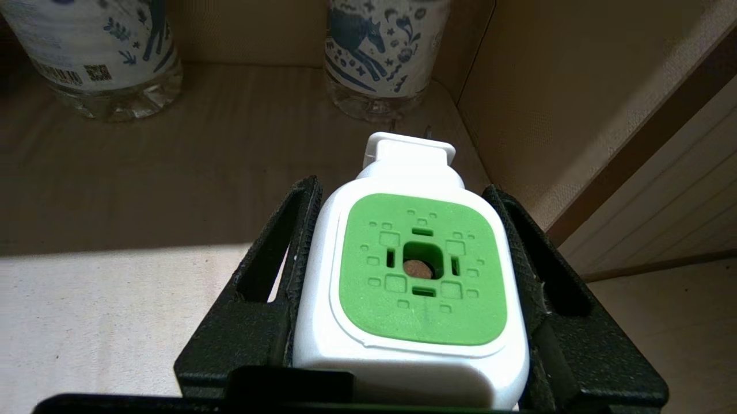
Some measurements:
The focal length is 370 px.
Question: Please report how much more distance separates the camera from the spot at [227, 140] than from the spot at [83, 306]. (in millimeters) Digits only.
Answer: 70

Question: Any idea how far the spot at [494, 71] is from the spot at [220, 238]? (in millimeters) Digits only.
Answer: 172

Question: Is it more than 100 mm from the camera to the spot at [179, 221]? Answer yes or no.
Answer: Yes

